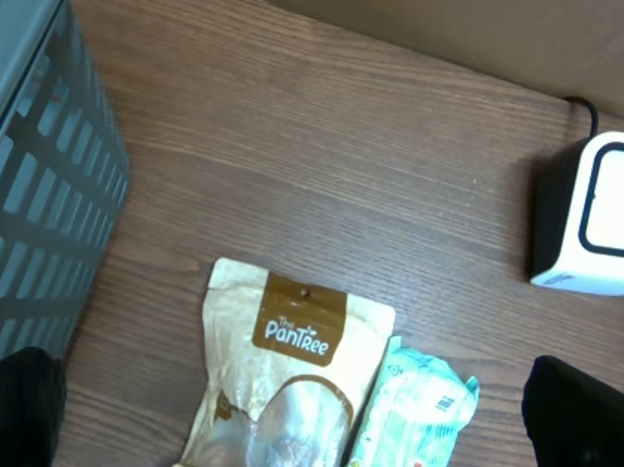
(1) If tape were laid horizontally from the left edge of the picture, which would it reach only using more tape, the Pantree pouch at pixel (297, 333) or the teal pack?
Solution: The teal pack.
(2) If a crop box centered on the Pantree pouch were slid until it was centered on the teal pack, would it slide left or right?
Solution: Right.
